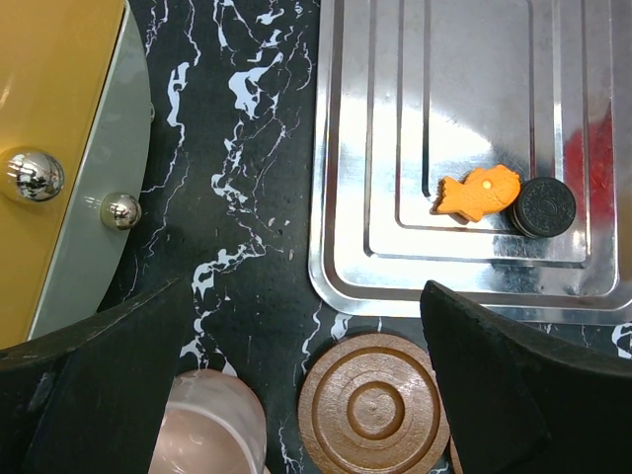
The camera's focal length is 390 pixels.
The direct distance between the black cookie near [543, 205] and the orange fish sweet near [479, 193] works out to 50 millimeters.
The real-world width of the black cookie is close to 45 millimeters.
